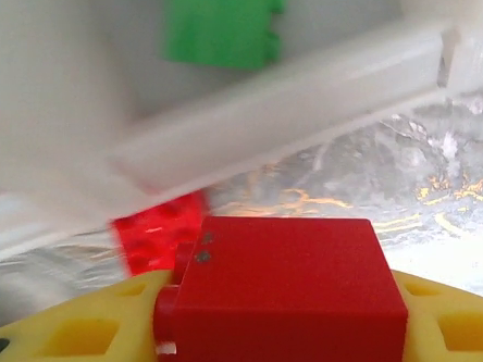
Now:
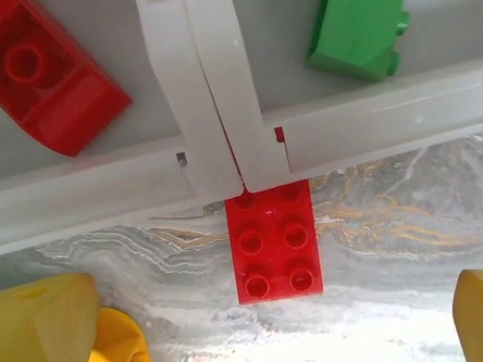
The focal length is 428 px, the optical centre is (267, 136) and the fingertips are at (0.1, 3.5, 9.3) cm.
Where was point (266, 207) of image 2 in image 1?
[148, 227]
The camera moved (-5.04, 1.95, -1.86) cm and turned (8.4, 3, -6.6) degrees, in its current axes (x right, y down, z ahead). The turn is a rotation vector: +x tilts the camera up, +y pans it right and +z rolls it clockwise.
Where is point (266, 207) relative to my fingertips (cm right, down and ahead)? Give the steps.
Match in image 1: (148, 227)
Lens distortion: small
With the camera's turn undone = (148, 227) rotated by (-8.4, -3, 6.6) degrees = (104, 280)
Disparity in x = 104 - 266 = -162 px
Pixels from centre = 104 - 267 = -163 px
Depth = (focal length × move right - pixels from centre × move ahead) / disparity = (428 × (-5.04) - (-163) × (-1.86)) / (-162) = (-2157.12 - 303.18) / (-162) = -2460.3 / (-162) = 15.2 cm
Right of the camera = (x - centre x) × depth / focal length = (266 - 267) × 15.2 / 428 = 0.0 cm
Down from the camera = (y - centre y) × depth / focal length = (207 - 136) × 15.2 / 428 = 2.5 cm
From the fingertips = (right, down, depth) - fingertips = (0.0, 2.5, 15.2) - (0.1, 3.5, 9.3) = (-0.1, -1.0, 5.9) cm
Between the fingers? no
